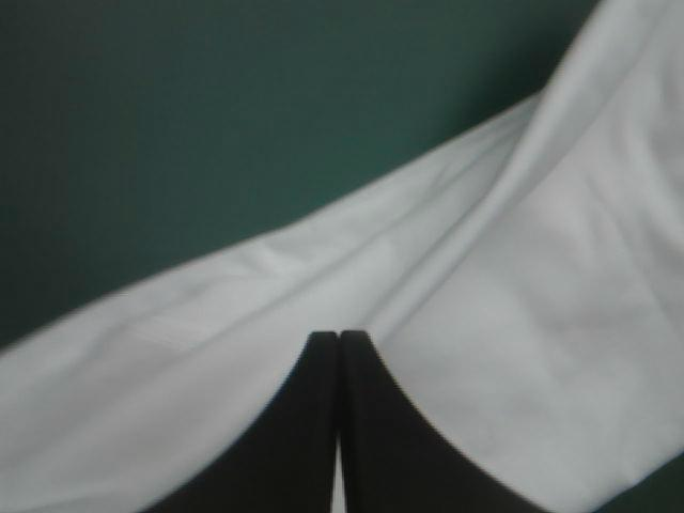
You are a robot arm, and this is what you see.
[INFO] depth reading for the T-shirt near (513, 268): 221 millimetres
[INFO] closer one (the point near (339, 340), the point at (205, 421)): The point near (339, 340)
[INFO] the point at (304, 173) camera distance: 207 millimetres
